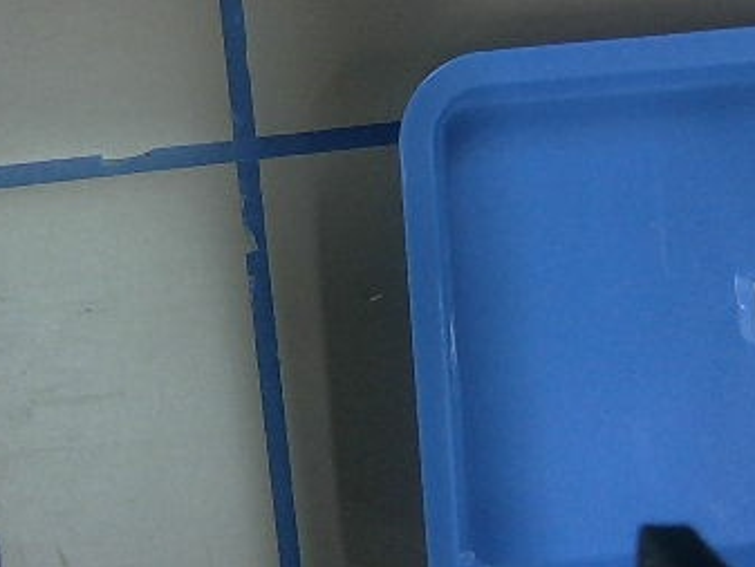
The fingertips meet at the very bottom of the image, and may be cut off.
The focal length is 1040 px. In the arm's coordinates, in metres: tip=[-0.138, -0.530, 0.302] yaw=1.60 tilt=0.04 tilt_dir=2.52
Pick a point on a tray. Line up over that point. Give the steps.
Tray: at (606, 193)
Where the gripper would land: (247, 252)
Gap right in the image: about 0.162 m
Gap up in the image: about 0.022 m
Image right, in the arm's axes = (cos(yaw), sin(yaw)) = (cos(1.60), sin(1.60)) = (-0.029, 1.000)
Image up, in the arm's axes = (-sin(yaw), cos(yaw)) = (-1.000, -0.029)
Move = gap right * image right + gap up * image up = 0.162 * (-0.029, 1.000) + 0.022 * (-1.000, -0.029) = (-0.027, 0.161) m
Goal = tip + move = (-0.138, -0.530) + (-0.027, 0.161) = (-0.165, -0.369) m
Distance to move = sqrt((-0.027)^2 + 0.161^2) = 0.163 m
Lined up to begin with (within 0.02 m)? 0.163 >= 0.02, so no
